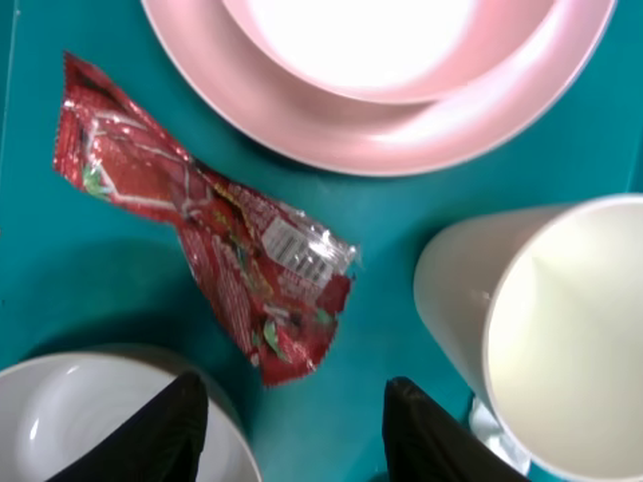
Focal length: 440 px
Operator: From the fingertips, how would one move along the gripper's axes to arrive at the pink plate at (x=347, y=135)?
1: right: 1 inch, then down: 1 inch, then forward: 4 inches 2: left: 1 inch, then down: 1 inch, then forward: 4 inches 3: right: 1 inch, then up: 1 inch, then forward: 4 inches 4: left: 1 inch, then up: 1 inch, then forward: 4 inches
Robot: 3
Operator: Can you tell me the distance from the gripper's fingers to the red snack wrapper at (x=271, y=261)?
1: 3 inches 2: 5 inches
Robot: 1
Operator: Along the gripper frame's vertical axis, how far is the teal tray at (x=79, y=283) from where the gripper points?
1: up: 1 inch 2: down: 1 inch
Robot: 2
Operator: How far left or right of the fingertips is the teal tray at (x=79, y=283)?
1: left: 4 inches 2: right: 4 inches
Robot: 1
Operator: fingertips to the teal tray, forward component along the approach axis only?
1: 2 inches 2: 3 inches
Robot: 2
